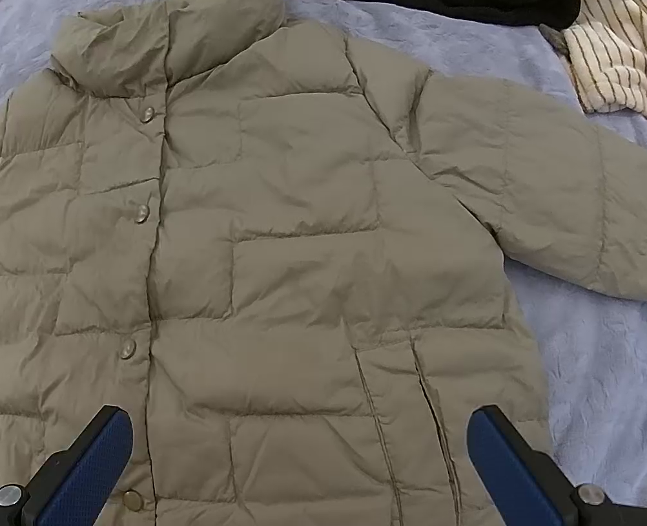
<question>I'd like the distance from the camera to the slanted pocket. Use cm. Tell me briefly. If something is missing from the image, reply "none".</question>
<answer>The slanted pocket sits 22.8 centimetres from the camera.</answer>
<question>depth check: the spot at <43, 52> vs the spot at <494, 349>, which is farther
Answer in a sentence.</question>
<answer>Comparing the spot at <43, 52> with the spot at <494, 349>, the object at greater depth is the spot at <43, 52>.</answer>
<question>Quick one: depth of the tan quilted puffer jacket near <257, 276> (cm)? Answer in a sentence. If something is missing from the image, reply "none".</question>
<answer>Relative to the camera, the tan quilted puffer jacket near <257, 276> sits at a depth of 25.3 centimetres.</answer>
